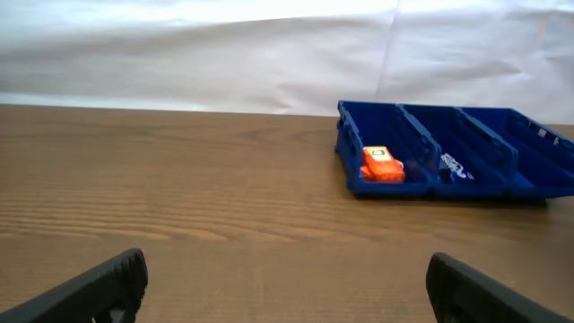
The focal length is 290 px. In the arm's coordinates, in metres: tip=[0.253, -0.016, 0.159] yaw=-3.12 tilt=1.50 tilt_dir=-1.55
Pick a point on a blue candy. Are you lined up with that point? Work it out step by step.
Blue candy: at (453, 166)
Where the gripper would land if it went straight down: below the picture
Offset right in the picture ≈ 0.235 m
Offset up in the picture ≈ 0.302 m
Picture right, in the arm's axes = (cos(yaw), sin(yaw)) = (cos(-3.12), sin(-3.12)) = (-1.000, -0.022)
Picture up, in the arm's axes = (-sin(yaw), cos(yaw)) = (0.022, -1.000)
Move = offset right · picture right + offset up · picture up = 0.235 · (-1.000, -0.022) + 0.302 · (0.022, -1.000) = (-0.228, -0.307) m
Target = tip + move = (0.253, -0.016) + (-0.228, -0.307) = (0.025, -0.323) m
Distance to move = √((-0.228)² + (-0.307)²) = 0.382 m
Lined up (within 0.02 m)? 0.382 ≥ 0.02, so no
